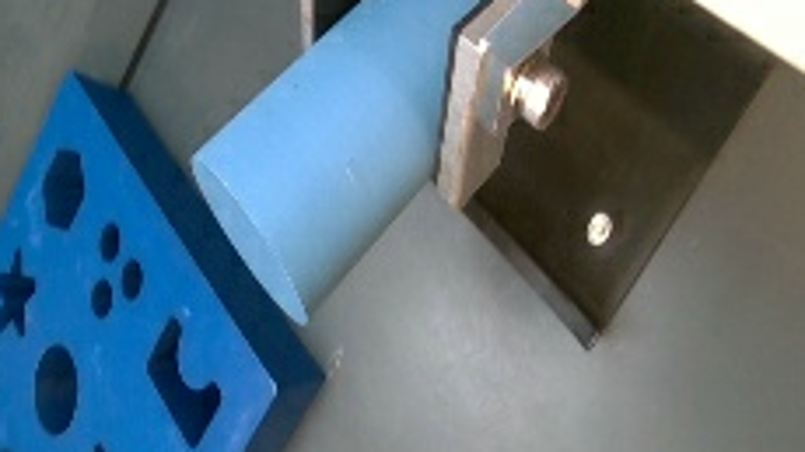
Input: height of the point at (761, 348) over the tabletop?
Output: 0 mm
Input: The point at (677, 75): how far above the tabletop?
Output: 22 mm
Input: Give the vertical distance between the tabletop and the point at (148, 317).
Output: 50 mm
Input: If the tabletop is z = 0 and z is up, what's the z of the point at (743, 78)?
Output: 33 mm
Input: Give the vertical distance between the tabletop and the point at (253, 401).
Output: 50 mm
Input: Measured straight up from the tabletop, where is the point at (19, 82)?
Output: 50 mm
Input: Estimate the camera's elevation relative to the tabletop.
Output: 285 mm
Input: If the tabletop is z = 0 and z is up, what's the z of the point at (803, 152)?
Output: 0 mm
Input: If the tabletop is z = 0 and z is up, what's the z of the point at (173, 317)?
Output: 49 mm
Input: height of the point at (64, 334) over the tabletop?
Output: 50 mm
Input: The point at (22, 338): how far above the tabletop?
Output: 50 mm
